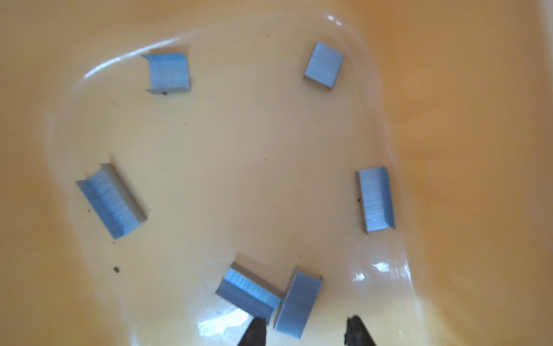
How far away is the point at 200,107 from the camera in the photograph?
0.114 metres

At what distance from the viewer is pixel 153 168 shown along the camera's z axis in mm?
117

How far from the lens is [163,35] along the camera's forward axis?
11.3cm

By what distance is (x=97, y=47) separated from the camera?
0.369 ft

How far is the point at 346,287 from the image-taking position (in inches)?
4.53

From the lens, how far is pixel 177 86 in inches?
4.46

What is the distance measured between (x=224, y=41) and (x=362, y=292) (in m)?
0.119

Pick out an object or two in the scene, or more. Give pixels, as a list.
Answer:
- yellow tray (458, 152)

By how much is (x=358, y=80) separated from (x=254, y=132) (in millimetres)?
48

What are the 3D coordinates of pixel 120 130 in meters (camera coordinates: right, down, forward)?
(-0.063, -0.016, 0.116)

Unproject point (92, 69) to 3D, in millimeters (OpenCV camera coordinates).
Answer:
(-73, -39, 116)

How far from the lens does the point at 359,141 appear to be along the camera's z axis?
10.9 centimetres

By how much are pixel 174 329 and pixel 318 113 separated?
112mm

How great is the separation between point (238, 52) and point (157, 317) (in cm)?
11.5

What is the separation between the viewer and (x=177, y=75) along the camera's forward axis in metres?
0.113
